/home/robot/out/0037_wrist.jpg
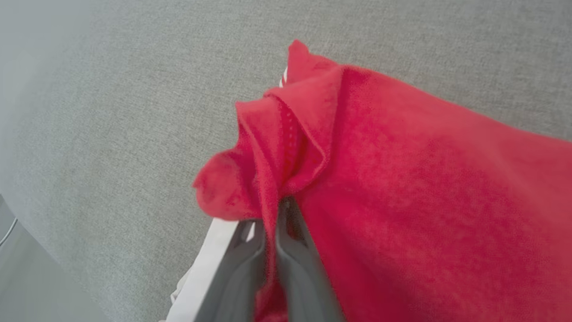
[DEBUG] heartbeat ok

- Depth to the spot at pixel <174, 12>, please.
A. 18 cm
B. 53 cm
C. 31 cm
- C.
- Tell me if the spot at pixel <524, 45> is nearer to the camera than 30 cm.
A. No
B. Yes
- B.
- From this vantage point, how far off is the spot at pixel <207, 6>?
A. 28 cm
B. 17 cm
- A.
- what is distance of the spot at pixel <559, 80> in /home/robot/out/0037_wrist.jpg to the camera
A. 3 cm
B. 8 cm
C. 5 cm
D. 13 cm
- D.
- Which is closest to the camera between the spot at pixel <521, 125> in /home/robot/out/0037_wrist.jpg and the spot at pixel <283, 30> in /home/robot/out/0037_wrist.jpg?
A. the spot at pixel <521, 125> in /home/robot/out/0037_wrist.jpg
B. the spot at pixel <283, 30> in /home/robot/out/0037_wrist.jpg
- A.
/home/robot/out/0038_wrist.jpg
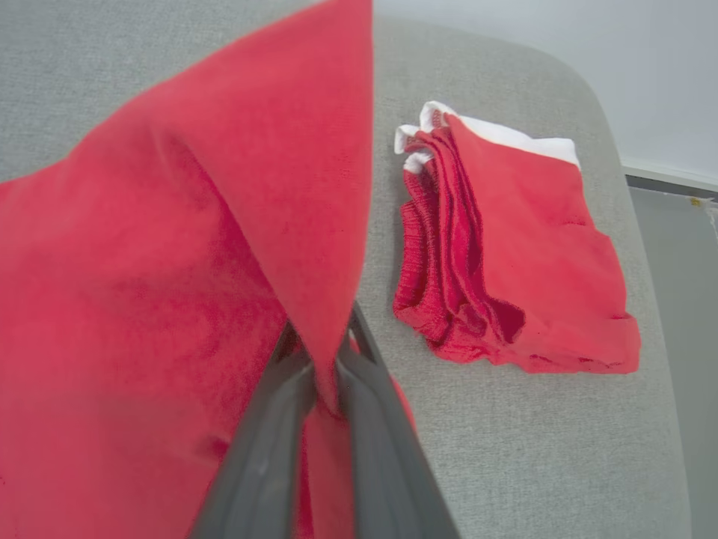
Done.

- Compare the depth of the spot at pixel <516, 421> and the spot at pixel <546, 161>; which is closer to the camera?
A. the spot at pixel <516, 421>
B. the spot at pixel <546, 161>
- A.
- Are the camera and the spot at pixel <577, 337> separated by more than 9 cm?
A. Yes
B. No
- A.
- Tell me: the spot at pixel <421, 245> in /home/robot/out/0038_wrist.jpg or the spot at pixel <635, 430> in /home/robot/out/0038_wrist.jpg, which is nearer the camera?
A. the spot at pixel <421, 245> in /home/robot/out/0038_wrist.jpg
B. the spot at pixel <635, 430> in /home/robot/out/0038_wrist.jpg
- A.
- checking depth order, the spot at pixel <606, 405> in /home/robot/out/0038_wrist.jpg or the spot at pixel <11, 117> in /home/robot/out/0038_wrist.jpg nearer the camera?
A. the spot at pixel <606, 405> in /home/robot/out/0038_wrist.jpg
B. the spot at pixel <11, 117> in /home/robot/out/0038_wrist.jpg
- B.
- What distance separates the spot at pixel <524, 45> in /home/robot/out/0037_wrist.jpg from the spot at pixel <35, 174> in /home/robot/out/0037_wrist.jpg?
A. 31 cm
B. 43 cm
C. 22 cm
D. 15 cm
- B.
